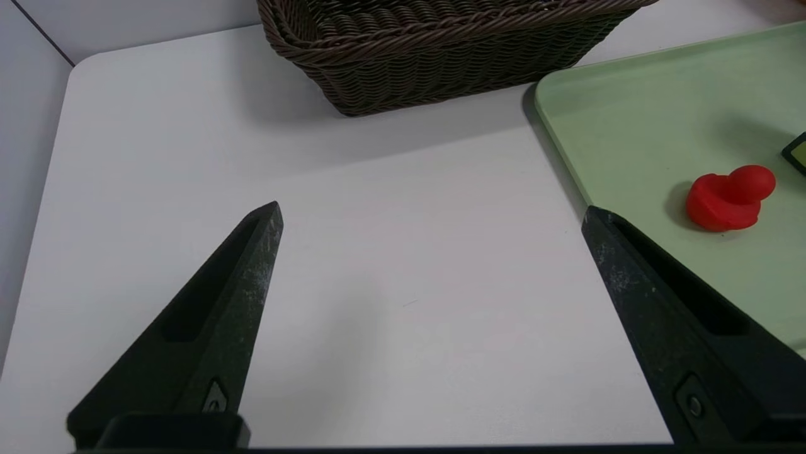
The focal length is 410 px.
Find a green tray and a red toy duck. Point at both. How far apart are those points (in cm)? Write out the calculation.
Green tray: pixel (664, 117), depth ≈ 34.8 cm
Red toy duck: pixel (726, 196), depth ≈ 28.1 cm
Difference in the image plane ≈ 7.4 cm
Depth difference = 34.8 - 28.1 = 6.7 cm
Distance = √(difference in the image plane² + depth difference²) = √(7.4² + 6.7²) = 10.0 cm
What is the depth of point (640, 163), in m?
0.326
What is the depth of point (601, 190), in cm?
31.6
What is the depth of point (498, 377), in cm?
25.5
